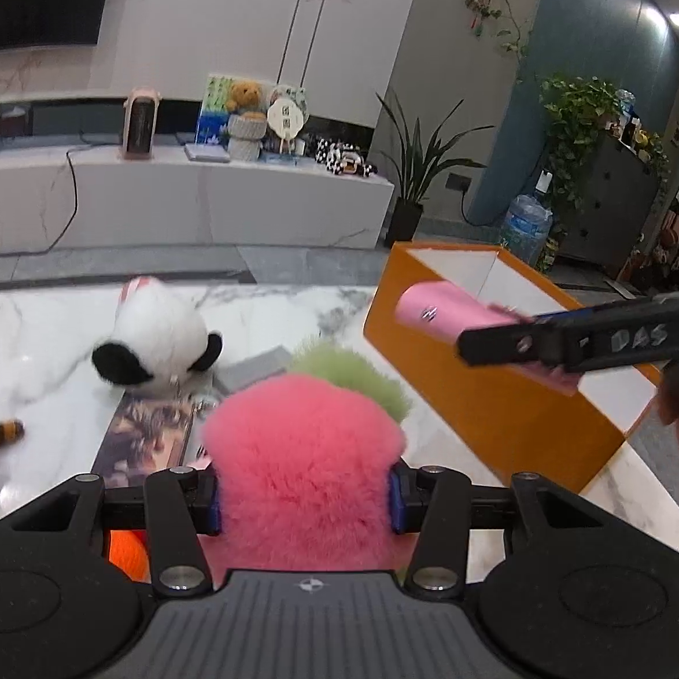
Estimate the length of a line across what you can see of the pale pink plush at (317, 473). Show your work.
Real size ~ 4.7 cm
Edges: (218, 480), (389, 468)
Size in pixels = sqrt((389 - 218)**2 + (480 - 468)**2) = 171 px
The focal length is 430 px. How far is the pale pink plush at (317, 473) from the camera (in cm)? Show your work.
Depth = focal length * real size / size in pixels = 430 * 4.7 / 171 = 11.8 cm
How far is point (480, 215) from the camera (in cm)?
228.7
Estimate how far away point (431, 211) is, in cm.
215.8
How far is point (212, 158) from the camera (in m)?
1.359
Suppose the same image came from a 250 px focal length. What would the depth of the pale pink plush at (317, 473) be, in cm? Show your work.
Depth = focal length * real size / size in pixels = 250 * 4.7 / 171 = 6.9 cm
